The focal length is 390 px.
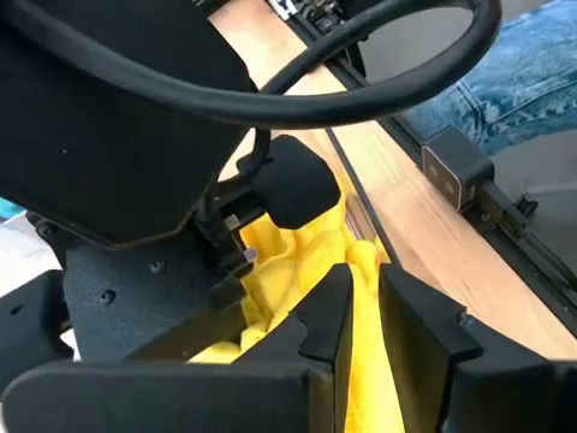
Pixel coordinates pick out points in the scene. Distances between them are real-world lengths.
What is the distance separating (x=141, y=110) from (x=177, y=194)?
0.021m

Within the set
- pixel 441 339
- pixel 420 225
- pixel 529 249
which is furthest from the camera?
pixel 420 225

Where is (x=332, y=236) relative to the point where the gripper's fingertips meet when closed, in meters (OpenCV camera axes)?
(0.008, -0.007, 0.150)

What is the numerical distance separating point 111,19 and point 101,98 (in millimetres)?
15

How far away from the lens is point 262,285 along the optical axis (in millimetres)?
232

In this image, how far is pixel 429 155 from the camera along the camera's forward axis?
0.839 feet

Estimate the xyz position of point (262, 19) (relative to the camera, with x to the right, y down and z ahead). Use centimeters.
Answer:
(-3.1, -24.4, 49.0)

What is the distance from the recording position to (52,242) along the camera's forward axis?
15.8 cm

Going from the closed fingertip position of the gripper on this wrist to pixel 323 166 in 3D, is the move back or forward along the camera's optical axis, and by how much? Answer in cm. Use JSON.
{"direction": "forward", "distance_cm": 8.7}

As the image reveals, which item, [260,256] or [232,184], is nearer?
[232,184]

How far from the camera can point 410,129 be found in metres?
0.330

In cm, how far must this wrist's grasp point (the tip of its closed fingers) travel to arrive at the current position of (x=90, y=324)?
9.6

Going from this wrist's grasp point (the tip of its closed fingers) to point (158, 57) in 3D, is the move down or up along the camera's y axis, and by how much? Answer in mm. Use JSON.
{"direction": "up", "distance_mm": 55}

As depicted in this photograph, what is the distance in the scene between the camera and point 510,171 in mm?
1017

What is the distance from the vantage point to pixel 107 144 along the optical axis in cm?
8.6

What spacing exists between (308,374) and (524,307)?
9.95 inches

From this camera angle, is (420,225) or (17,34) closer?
(17,34)

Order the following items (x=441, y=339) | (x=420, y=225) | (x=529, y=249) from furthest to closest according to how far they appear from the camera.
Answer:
(x=420, y=225)
(x=529, y=249)
(x=441, y=339)

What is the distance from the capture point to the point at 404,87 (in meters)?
0.072

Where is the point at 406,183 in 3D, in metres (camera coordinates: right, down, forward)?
(0.097, -0.027, 0.311)

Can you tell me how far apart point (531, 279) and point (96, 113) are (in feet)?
0.853

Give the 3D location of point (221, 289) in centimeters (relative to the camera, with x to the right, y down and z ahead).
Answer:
(-2.2, 2.5, 13.4)

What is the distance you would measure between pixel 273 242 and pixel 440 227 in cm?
12.6

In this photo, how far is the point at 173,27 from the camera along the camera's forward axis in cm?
8.8

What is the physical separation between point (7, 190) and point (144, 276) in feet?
0.226

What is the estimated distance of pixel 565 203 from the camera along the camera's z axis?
93.8 cm

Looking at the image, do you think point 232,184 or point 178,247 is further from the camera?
point 232,184
